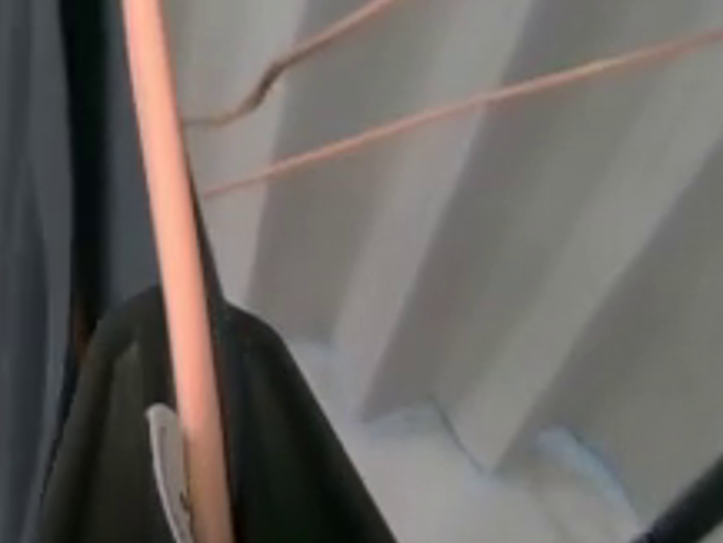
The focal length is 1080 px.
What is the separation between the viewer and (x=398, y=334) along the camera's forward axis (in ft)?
4.236

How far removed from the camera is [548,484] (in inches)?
57.84

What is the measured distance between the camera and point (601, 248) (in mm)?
1173

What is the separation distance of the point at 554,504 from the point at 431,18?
2.217 ft

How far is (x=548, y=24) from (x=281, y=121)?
0.929 feet

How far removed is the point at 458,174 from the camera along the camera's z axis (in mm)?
1124

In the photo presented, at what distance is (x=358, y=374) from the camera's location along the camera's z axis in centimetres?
138.5

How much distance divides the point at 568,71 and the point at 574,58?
0.044 feet

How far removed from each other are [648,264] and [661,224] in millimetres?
66

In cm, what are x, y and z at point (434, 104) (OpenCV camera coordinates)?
(6.6, -16.4, 113.9)

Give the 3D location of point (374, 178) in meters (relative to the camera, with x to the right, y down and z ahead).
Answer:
(0.009, -0.101, 1.240)

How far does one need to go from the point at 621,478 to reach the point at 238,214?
60.8 cm

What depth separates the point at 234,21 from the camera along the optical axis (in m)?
1.152

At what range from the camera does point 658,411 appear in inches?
55.28

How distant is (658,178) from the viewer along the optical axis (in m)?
1.110

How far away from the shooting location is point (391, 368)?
4.420 feet

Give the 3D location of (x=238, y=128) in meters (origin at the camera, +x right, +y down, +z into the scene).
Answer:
(-0.138, -0.159, 1.219)
